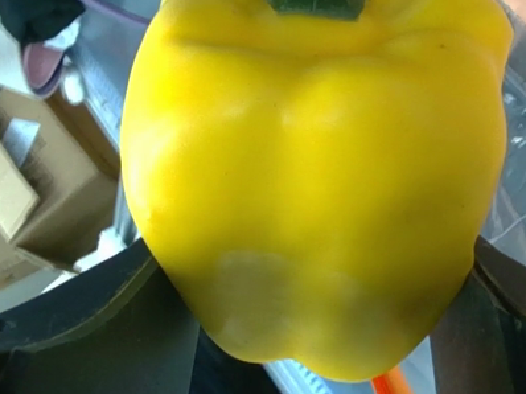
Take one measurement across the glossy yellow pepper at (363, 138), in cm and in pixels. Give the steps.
Real span ≈ 6.1 cm
Endpoints: (134, 67), (497, 180)
Span in pixels = sqrt((497 - 134)^2 + (180 - 67)^2) = 380 px
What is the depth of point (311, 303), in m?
0.10
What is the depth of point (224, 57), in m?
0.09
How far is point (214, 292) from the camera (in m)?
0.10
